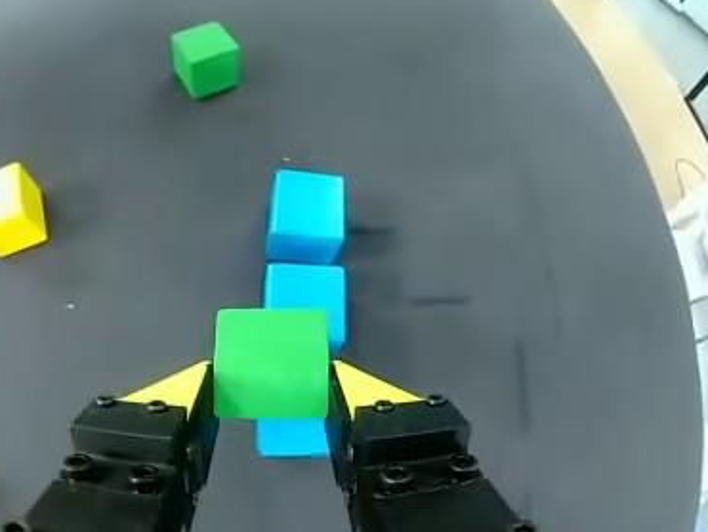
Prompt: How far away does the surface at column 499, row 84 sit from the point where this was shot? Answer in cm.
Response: 27.3 centimetres

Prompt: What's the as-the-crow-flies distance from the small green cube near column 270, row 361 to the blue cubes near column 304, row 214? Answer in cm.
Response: 7.8 centimetres

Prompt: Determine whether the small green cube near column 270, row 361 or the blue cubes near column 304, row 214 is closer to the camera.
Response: the small green cube

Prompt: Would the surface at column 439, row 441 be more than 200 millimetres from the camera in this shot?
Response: no

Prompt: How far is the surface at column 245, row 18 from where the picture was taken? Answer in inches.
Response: 9.3 inches

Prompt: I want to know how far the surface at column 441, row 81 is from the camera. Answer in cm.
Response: 25.6 centimetres

